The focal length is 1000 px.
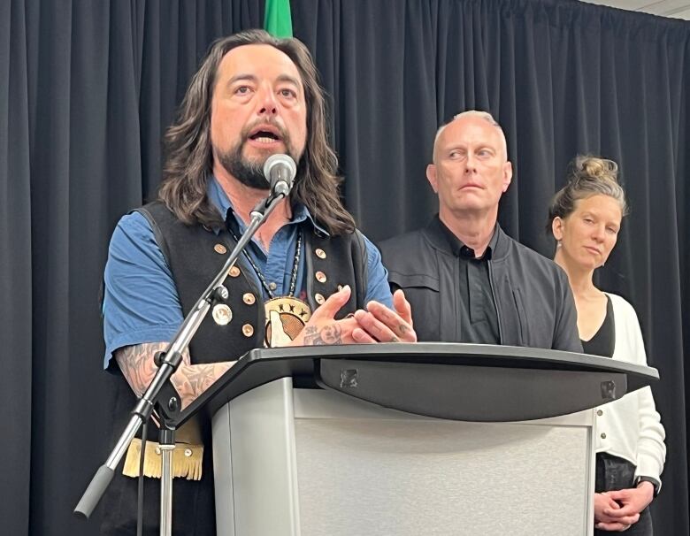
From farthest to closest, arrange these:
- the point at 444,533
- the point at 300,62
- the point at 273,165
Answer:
the point at 300,62 → the point at 273,165 → the point at 444,533

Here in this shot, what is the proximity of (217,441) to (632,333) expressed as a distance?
7.14 feet

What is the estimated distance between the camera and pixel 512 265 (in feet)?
9.83

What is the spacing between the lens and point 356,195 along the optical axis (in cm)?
344

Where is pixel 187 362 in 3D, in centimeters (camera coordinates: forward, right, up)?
(174, -27, -16)

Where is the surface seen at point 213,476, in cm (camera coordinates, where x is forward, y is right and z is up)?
(157, -21, -33)

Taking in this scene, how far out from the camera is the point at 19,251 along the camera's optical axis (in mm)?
2852

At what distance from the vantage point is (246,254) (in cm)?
197

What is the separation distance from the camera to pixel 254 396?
1.32 meters

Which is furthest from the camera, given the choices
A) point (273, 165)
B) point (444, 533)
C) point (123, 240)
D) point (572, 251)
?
point (572, 251)

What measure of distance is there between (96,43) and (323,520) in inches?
88.5

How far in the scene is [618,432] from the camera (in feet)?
10.3

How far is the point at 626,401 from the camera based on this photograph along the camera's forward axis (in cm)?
321

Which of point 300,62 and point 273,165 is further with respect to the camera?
point 300,62

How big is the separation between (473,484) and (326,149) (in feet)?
3.81

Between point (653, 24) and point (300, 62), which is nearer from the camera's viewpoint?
point (300, 62)

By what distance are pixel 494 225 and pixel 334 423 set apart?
6.26 feet

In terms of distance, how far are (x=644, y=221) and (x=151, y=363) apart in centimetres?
283

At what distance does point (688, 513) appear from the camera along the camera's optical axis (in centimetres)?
399

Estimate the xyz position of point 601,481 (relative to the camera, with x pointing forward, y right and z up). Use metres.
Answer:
(3.07, 0.79, -0.65)

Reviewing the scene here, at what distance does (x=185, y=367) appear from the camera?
1656mm

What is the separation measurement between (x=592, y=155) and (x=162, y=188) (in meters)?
2.35

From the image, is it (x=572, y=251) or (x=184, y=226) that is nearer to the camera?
(x=184, y=226)
